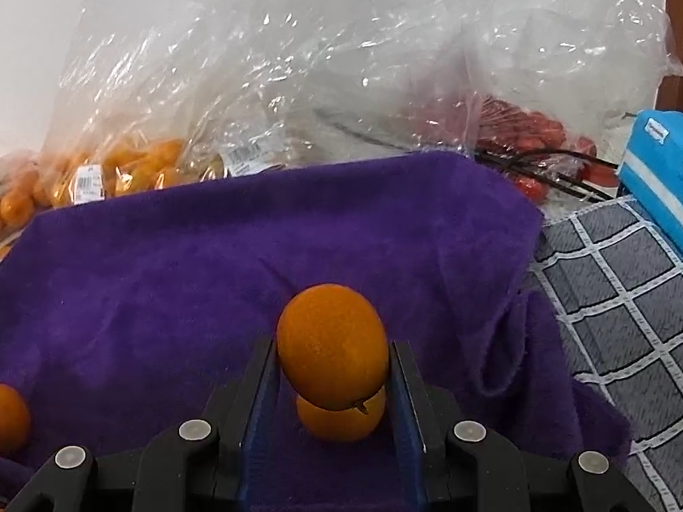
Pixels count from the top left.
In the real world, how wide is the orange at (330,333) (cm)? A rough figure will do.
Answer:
3 cm
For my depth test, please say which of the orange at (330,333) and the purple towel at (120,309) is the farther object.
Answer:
The purple towel
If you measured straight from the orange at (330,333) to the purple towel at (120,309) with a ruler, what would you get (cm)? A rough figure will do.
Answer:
18 cm
